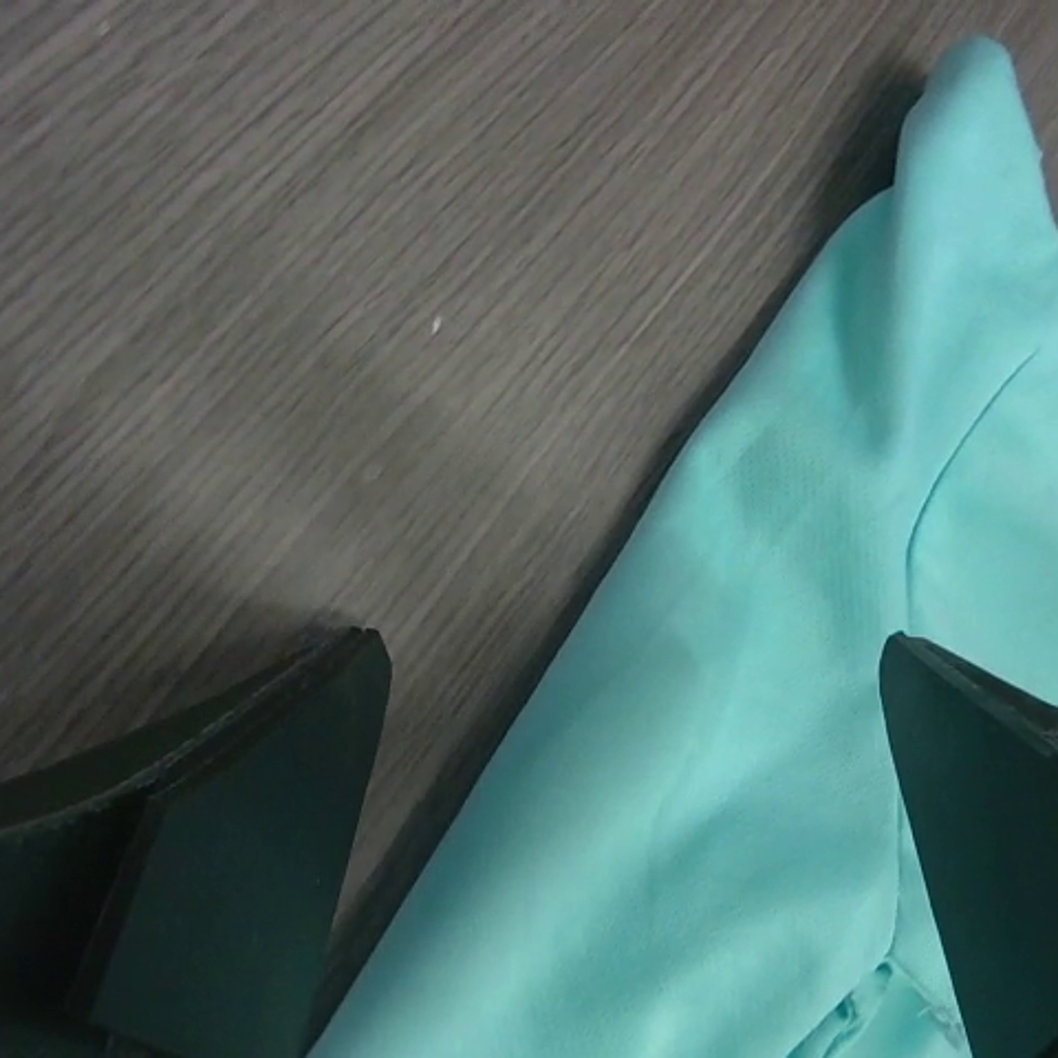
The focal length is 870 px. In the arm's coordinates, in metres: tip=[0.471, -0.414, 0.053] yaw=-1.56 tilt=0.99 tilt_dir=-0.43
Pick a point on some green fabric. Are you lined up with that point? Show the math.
Green fabric: pixel (675, 869)
Going straight down, the gripper lands at: (551, 622)
Error right in the image ≈ 0.023 m
Error up in the image ≈ -0.052 m
Image right, in the arm's axes = (cos(yaw), sin(yaw)) = (cos(-1.56), sin(-1.56)) = (0.011, -1.000)
Image up, in the arm's axes = (-sin(yaw), cos(yaw)) = (1.000, 0.011)
Move = error right × image right + error up × image up = 0.023 × (0.011, -1.000) + (-0.052) × (1.000, 0.011) = (-0.052, -0.024) m
Goal = tip + move = (0.471, -0.414) + (-0.052, -0.024) = (0.419, -0.438) m
Distance to move = √((-0.052)² + (-0.024)²) = 0.057 m
Lined up (within 0.02 m)? 0.057 ≥ 0.02, so no
